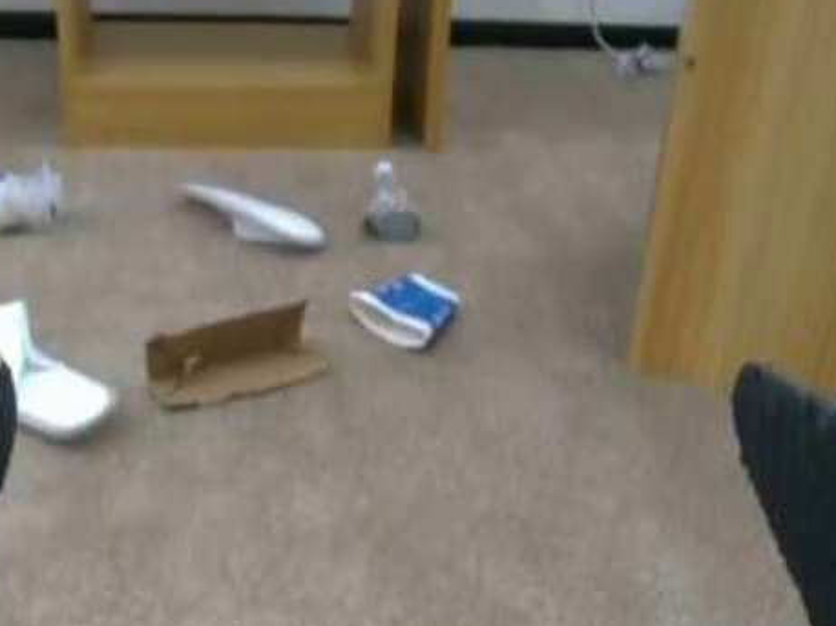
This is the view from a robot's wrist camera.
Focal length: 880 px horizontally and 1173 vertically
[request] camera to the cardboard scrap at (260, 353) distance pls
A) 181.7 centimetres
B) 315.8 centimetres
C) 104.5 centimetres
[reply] C
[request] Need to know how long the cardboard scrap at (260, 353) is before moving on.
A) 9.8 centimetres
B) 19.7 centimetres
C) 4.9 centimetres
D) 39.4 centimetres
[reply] B
